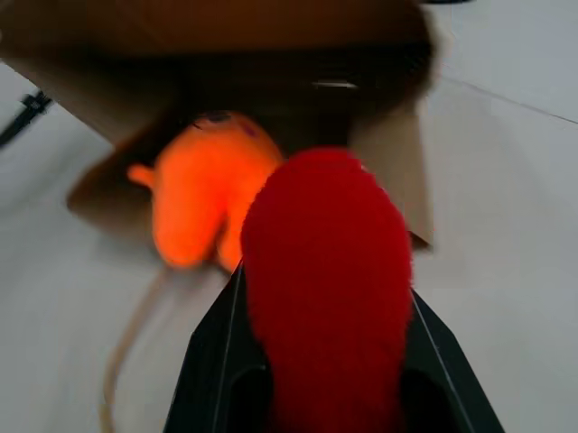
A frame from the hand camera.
Operator: What is the range offset of pixel (192, 161) behind pixel (283, 232)? Round it.
Robot: approximately 0.12 m
Operator: Pixel (199, 164) from pixel (273, 244), distance? Round it.
Robot: approximately 0.13 m
Operator: Pixel (199, 164) vs pixel (284, 308), which is nearer the lens?
Robot: pixel (284, 308)
